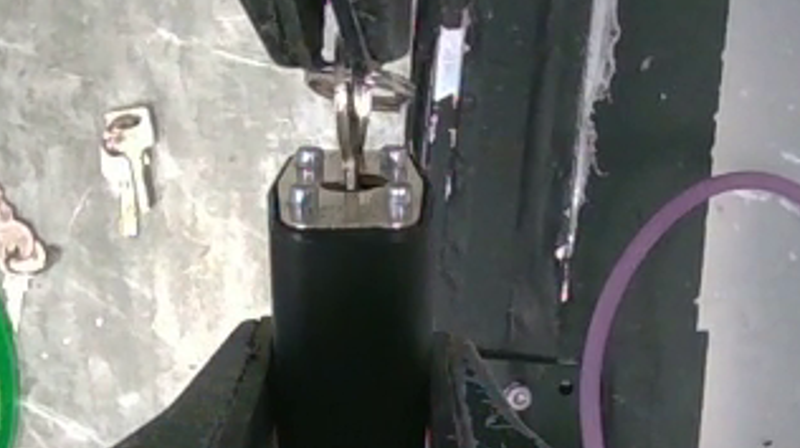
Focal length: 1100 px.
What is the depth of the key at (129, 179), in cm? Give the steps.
Physical size ≈ 5.2 cm
Opposite edges: (129, 107), (129, 236)
Size in pixels = 236 - 107 = 129 px
Depth = focal length * physical size / size in pixels = 1100 * 5.2 / 129 = 44.3 cm
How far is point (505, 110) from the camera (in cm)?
44.9
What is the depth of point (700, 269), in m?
0.456
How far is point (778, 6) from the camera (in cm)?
45.0
